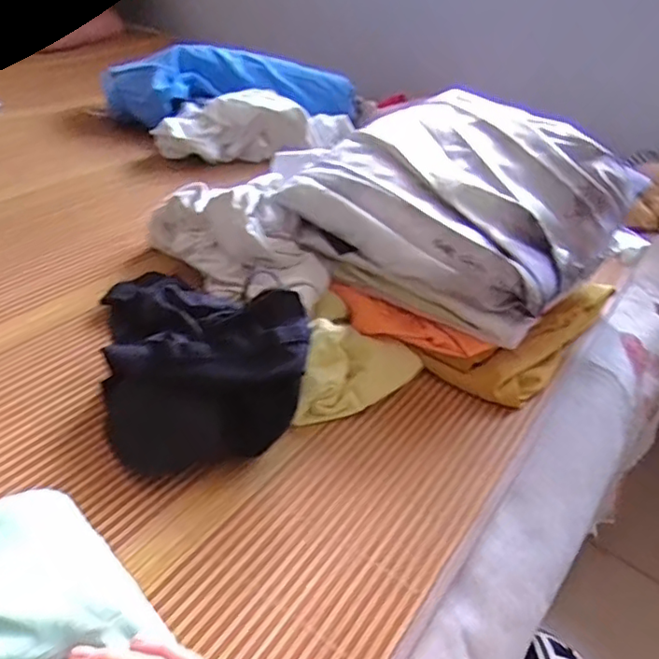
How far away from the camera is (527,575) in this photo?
0.456 meters

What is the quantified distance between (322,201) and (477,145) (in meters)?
0.192

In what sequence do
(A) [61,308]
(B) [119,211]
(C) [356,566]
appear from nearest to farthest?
1. (C) [356,566]
2. (A) [61,308]
3. (B) [119,211]

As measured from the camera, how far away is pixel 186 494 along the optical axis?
1.529 feet

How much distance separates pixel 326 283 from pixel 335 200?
88mm

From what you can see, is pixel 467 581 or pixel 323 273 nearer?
pixel 467 581

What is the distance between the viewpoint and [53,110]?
3.907 ft

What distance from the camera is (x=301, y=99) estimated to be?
44.44 inches

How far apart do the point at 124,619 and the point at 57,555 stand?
5.7 centimetres

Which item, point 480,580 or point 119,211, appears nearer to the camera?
point 480,580

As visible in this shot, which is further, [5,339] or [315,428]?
[5,339]

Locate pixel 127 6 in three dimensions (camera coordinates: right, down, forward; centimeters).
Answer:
(-61.8, -99.0, 182.5)

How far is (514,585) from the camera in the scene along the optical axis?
44.8 cm

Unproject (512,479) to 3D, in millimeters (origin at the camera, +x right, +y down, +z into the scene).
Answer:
(157, 128, 510)

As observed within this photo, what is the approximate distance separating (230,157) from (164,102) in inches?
6.79

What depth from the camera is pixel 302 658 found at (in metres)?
0.384

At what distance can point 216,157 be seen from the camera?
101.2 cm

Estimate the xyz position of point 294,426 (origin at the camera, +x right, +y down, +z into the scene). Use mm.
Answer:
(-32, 87, 537)

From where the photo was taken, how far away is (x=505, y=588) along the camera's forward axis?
443mm

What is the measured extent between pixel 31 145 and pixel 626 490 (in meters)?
1.236

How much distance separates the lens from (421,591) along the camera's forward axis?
0.421 m

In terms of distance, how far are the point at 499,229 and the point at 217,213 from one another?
327 mm

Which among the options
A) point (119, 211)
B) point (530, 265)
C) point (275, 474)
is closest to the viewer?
point (275, 474)
